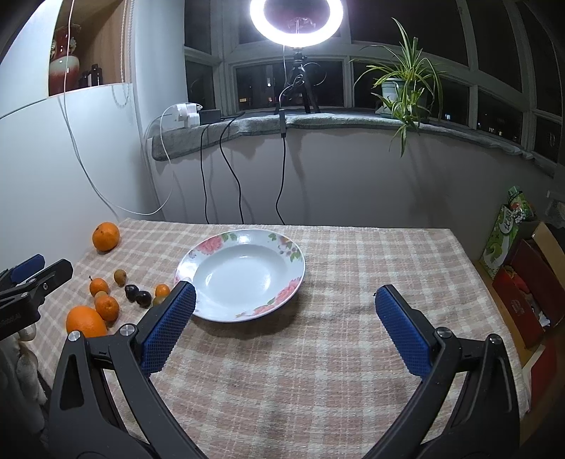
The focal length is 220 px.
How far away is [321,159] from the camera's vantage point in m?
0.509

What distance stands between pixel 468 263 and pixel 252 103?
130.1cm

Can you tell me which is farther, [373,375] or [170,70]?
[170,70]

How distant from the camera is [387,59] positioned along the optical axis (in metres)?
0.848

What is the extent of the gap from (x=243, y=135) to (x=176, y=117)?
0.726 ft

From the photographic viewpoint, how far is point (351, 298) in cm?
25.3

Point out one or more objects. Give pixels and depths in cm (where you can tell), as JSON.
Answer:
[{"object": "potted plant", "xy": [403, 85]}, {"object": "windowsill", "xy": [335, 122], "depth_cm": 45.2}, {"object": "floral plate", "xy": [293, 254], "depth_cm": 29.5}, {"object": "counter", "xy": [318, 353], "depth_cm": 19.2}]

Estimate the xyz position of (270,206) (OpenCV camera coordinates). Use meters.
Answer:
(-0.037, -0.044, 0.597)

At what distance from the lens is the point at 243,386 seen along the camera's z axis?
0.533 feet

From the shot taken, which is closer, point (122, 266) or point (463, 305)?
point (463, 305)

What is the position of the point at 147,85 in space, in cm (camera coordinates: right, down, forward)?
(-44.1, -43.9, 49.1)

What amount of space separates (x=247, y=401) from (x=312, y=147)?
0.501 m

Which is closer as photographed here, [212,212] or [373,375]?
[373,375]

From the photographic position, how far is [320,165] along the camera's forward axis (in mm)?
517

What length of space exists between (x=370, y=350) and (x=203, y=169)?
0.572m

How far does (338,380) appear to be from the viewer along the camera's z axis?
162mm

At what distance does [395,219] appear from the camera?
1.819ft

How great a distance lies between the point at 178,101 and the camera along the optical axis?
68.0 centimetres
